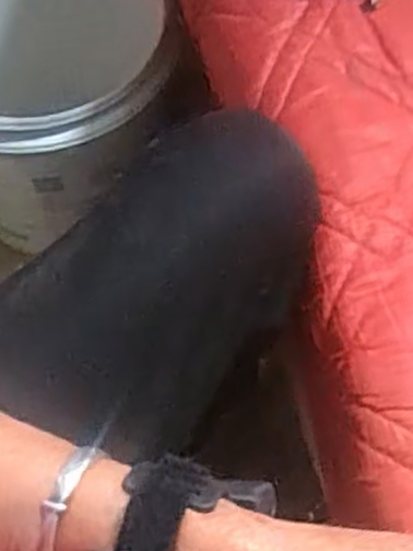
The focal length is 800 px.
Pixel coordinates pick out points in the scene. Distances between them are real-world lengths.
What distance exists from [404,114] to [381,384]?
0.606 ft

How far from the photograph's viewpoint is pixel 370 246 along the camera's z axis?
1.481 ft

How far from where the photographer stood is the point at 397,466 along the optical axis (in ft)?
1.297

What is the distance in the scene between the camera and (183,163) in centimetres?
44.1

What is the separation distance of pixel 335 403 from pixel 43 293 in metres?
0.160

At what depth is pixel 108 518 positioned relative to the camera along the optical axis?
11.36 inches

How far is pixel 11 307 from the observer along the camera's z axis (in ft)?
1.340

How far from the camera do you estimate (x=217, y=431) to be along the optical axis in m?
0.424

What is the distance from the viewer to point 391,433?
0.402m

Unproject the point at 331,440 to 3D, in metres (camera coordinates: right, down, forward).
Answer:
(0.065, 0.086, 0.409)

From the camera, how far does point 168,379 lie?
42.6cm

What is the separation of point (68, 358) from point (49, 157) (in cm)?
38.9

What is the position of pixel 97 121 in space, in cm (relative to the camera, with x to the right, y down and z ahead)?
(-9.8, -14.0, 75.3)

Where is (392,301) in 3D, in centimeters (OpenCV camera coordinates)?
(10.3, 1.4, 43.3)

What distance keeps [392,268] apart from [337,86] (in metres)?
0.133

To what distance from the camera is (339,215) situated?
45.6 centimetres

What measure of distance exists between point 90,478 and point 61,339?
12.3 centimetres
